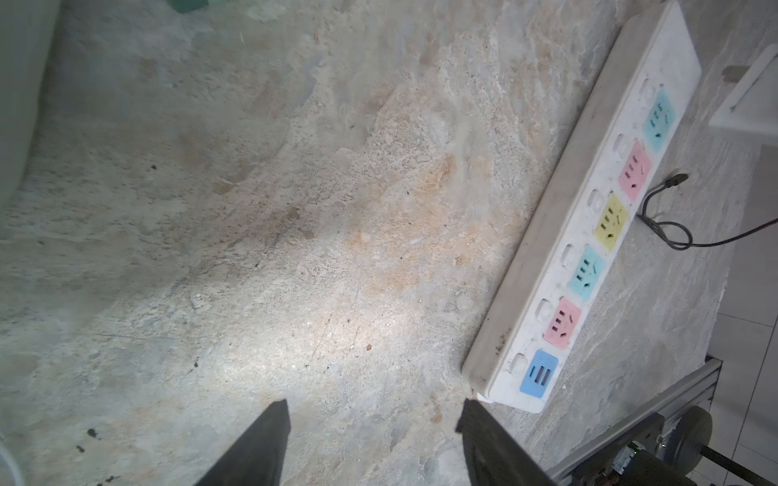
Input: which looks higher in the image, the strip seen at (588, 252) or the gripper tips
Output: the strip seen at (588, 252)
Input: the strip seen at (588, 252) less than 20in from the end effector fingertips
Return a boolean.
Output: true
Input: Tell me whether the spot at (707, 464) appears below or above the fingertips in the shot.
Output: below
